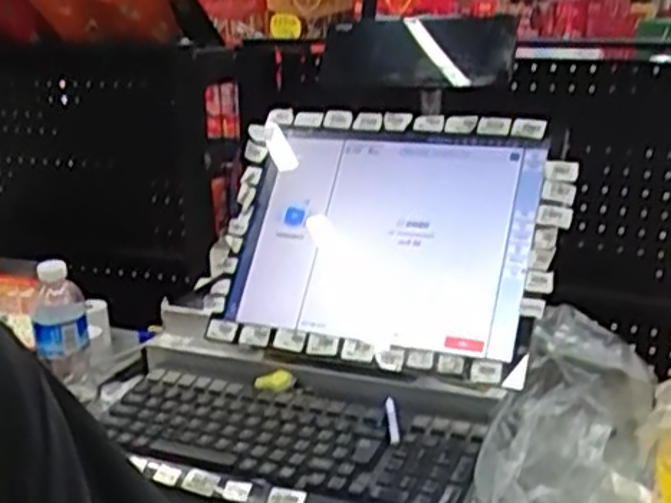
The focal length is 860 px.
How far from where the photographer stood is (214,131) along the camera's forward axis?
4.604 ft

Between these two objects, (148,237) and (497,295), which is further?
(148,237)

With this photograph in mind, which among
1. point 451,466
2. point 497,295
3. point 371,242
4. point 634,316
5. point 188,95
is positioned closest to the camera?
point 451,466

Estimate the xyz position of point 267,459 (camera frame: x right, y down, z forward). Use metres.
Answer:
(-0.060, 0.186, 0.770)

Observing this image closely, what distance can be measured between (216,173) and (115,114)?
0.612ft

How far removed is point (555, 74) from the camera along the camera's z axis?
45.05 inches

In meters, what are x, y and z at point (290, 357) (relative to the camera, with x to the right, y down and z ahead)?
(-0.045, 0.106, 0.862)

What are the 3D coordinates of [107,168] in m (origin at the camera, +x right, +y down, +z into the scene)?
(-0.369, -0.133, 1.396)

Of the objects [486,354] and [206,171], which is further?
[206,171]

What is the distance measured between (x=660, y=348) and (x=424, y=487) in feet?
1.663

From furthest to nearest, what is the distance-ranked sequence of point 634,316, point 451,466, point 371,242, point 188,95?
point 188,95 → point 634,316 → point 371,242 → point 451,466

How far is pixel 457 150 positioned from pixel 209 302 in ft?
1.027

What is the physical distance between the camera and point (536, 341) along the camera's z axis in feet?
2.586

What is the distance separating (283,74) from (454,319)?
0.682m

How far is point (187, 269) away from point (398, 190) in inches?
21.64

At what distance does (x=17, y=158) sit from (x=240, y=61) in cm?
42.7

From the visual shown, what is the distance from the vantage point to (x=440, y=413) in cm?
80.5

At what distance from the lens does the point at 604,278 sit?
3.771ft

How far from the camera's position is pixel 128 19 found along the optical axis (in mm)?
1281

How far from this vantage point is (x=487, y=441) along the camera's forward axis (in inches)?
29.94

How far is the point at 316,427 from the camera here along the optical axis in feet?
2.638

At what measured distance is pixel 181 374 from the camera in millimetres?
906

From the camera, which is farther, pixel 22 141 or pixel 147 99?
pixel 22 141
